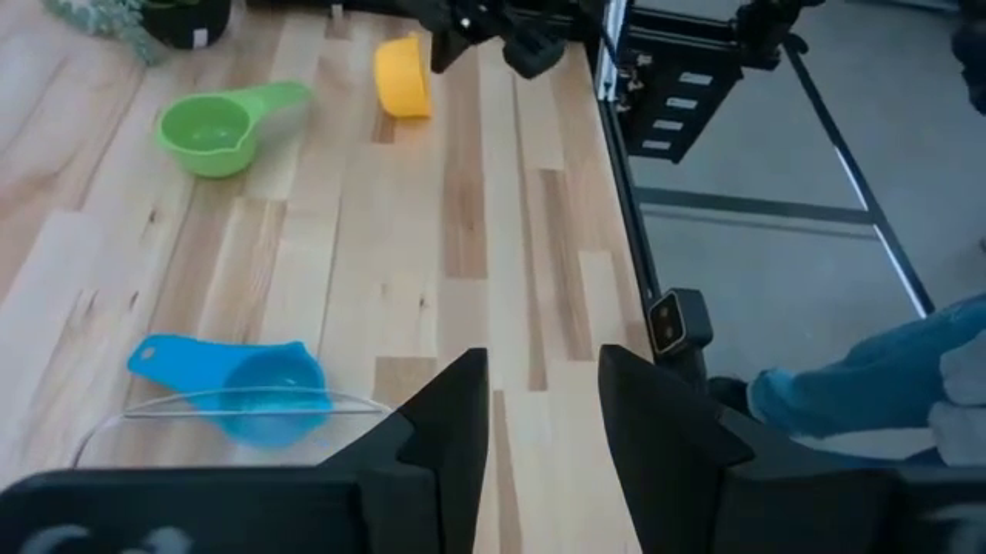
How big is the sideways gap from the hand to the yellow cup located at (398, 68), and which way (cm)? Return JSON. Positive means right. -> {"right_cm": -10.6}
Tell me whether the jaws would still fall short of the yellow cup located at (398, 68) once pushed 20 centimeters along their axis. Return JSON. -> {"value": true}
